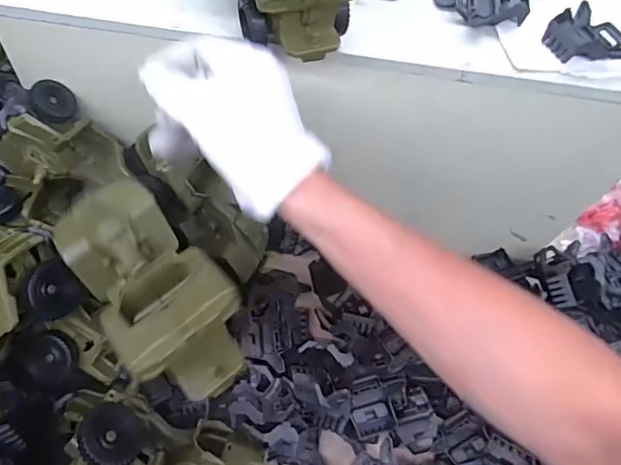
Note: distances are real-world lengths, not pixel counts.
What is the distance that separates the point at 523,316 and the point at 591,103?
249 mm

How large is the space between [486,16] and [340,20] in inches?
5.31

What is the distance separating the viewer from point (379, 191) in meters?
0.615

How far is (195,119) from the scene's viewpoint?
27.3 cm

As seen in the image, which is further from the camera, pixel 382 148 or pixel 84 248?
pixel 382 148

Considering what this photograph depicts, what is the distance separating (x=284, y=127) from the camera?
28.1cm

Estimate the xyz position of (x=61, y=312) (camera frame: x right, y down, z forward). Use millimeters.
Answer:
(-195, 62, 373)

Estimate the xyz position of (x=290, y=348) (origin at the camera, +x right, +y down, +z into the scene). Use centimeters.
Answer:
(-2.2, 11.5, 51.5)

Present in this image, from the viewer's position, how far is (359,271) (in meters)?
0.294

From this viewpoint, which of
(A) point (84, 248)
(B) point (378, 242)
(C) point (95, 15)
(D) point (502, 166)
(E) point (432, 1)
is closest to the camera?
(B) point (378, 242)

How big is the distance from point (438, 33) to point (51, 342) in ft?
1.385

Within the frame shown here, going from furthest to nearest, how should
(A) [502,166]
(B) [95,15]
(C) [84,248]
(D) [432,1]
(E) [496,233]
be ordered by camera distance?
(E) [496,233], (A) [502,166], (D) [432,1], (B) [95,15], (C) [84,248]

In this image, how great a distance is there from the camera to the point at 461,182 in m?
0.587

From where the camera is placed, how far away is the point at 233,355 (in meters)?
0.317

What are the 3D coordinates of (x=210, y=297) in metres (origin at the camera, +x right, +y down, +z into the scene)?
(-0.062, 0.039, 0.303)

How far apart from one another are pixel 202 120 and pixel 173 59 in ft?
0.168

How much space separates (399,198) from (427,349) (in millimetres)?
332

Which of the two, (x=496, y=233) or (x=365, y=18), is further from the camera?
(x=496, y=233)

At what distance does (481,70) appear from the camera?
40.2cm

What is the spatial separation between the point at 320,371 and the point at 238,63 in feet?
1.117

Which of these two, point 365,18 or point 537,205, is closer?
point 365,18

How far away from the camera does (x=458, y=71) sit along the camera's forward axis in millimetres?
405

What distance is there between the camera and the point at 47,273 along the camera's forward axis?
365mm
